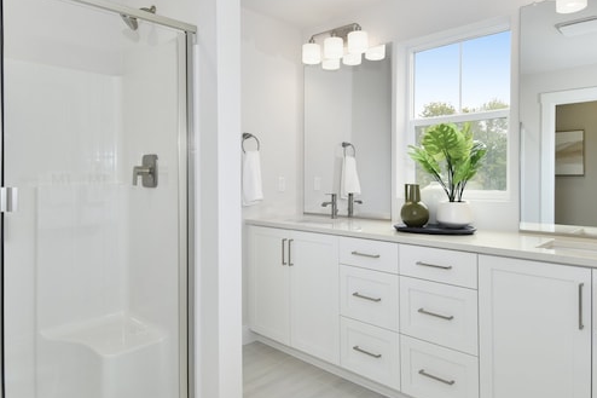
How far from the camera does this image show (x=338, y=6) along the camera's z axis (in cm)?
295

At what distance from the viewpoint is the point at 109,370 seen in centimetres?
177

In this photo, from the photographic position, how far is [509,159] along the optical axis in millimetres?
2271

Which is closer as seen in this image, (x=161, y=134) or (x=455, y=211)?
(x=161, y=134)

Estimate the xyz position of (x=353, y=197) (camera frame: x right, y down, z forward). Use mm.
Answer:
(418, -12, 3060)

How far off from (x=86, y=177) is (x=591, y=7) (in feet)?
8.17

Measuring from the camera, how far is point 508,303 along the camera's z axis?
1.72 metres

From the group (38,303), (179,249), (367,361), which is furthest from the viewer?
(367,361)

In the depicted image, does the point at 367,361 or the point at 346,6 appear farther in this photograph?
the point at 346,6

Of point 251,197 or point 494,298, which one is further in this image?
point 251,197

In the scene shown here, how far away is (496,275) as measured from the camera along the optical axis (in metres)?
1.75

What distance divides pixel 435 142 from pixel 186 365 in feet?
5.73

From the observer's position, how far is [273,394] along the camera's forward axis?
2340 millimetres

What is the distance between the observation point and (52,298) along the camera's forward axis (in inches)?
64.8

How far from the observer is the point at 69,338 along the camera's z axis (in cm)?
168

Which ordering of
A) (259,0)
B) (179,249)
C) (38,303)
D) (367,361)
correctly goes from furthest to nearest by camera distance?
(259,0), (367,361), (179,249), (38,303)

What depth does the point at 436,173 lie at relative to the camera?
239 cm

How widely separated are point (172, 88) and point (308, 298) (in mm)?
1480

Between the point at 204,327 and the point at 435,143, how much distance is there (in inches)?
62.1

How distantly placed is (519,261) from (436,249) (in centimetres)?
38

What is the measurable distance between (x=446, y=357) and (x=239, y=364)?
0.97 metres

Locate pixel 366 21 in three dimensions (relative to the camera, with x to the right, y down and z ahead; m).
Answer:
(0.51, -1.32, 2.93)

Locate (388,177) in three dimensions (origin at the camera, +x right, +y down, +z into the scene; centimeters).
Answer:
(64, -16, 284)
